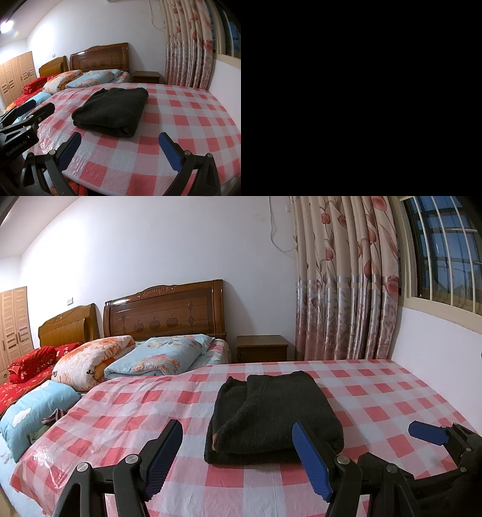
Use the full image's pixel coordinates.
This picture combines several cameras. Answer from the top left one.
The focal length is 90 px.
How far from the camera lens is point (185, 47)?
57.4cm

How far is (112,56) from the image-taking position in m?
1.638

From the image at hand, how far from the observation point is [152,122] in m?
0.274

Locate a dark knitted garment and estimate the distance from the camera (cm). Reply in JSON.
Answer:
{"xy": [111, 111], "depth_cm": 23.4}

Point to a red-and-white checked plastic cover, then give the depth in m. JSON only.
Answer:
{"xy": [180, 113], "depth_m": 0.293}

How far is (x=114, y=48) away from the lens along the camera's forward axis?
61.49 inches

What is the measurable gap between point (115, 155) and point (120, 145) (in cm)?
3.0

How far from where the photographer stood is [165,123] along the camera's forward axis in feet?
0.868

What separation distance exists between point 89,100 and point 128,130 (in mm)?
205

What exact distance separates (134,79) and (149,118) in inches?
52.38

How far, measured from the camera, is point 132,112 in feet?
0.758

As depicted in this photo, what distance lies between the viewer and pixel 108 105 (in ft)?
0.871

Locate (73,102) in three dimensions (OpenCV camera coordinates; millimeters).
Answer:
(-252, -15, 454)

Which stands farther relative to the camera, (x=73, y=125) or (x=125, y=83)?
(x=125, y=83)

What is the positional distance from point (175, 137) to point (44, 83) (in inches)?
110.30

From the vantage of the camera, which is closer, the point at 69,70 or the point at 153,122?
the point at 153,122

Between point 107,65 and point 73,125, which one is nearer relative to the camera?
point 73,125

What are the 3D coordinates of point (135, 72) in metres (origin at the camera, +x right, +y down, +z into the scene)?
(0.299, -0.647, 1.699)

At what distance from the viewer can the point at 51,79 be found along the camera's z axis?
1.184m
